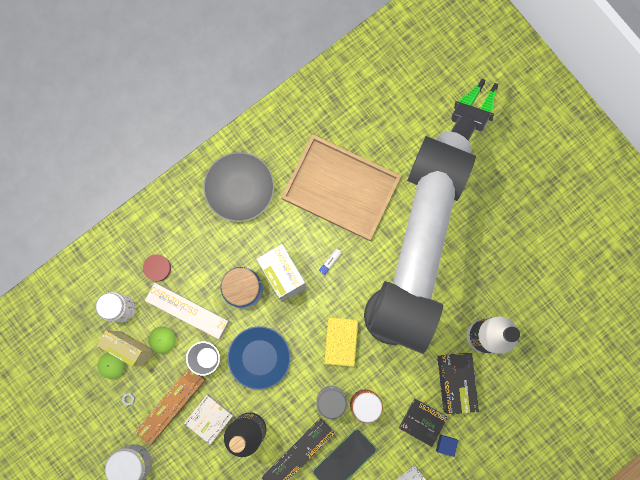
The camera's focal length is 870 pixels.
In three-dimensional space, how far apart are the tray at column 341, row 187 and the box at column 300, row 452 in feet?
2.0ft
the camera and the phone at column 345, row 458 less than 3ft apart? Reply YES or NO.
NO
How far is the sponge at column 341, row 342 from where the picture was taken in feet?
6.4ft
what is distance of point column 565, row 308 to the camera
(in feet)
6.5ft
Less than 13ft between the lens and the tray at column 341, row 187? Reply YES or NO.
YES
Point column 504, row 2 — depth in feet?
6.8ft
